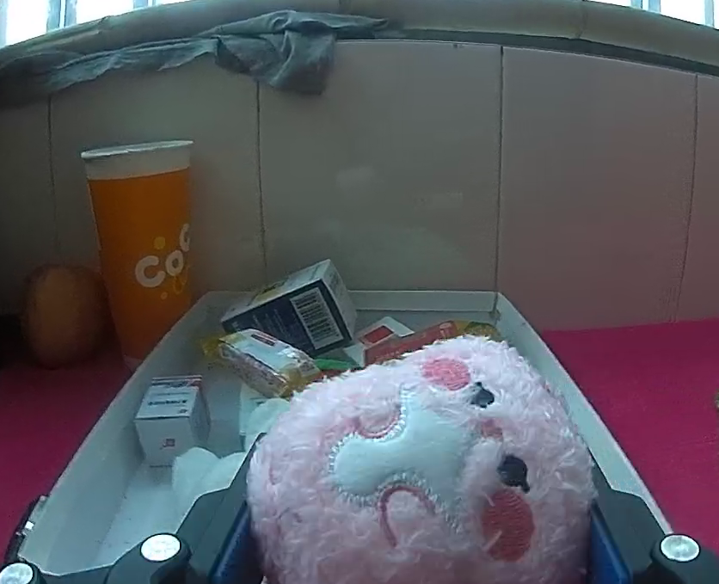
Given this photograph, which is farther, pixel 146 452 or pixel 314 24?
pixel 314 24

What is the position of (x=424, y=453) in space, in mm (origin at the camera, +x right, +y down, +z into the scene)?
(11, 27, 86)

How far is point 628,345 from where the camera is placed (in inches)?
16.29

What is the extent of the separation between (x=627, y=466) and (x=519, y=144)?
288 mm

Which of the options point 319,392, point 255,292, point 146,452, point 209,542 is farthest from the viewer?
point 255,292

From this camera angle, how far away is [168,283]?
1.202 ft

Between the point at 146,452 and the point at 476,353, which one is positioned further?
the point at 146,452

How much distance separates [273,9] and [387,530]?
423mm

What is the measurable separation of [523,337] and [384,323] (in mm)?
100

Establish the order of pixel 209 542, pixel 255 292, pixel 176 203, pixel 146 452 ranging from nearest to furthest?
pixel 209 542, pixel 146 452, pixel 176 203, pixel 255 292

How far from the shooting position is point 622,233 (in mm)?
433

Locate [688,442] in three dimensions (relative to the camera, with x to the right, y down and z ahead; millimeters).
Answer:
(201, 93, 272)

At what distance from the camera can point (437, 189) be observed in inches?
16.58

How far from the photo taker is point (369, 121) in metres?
0.405

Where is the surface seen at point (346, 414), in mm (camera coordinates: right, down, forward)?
(-3, 22, 95)

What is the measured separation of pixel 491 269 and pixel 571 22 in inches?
9.43

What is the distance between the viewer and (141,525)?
0.226 meters

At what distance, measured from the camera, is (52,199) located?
16.25 inches

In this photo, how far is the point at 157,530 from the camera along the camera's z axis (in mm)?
224

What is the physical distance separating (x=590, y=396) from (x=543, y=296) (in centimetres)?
12.9

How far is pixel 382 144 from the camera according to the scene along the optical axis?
41.0 cm

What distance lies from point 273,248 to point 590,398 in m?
0.272

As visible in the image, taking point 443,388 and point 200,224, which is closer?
point 443,388
